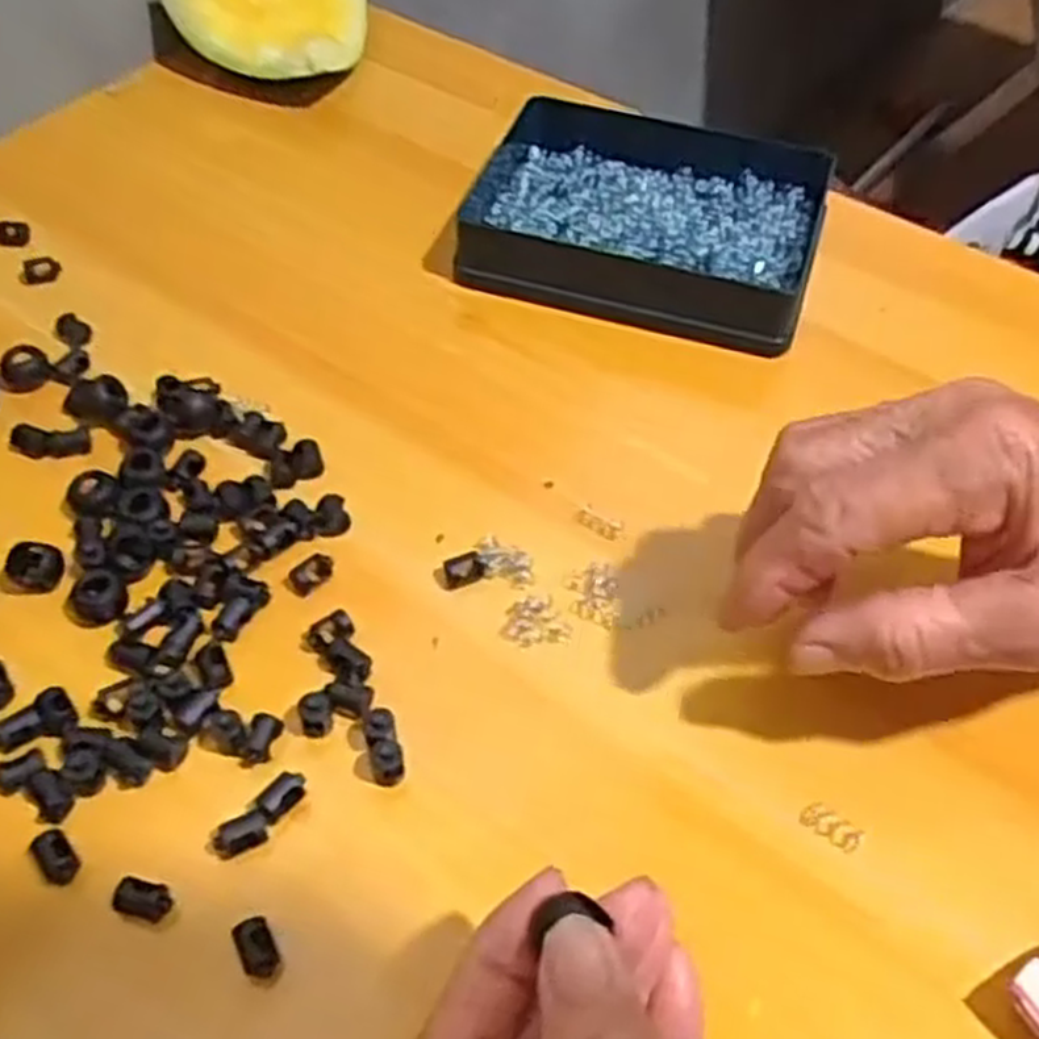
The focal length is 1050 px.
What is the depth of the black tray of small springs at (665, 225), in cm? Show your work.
Opposite edges: (473, 182), (814, 262)
Actual size: about 15.4 cm
Size in pixels = sqrt((814 - 473)^2 + (262 - 182)^2) = 350 px
Depth = focal length * actual size / size in pixels = 1050 * 15.4 / 350 = 46.2 cm
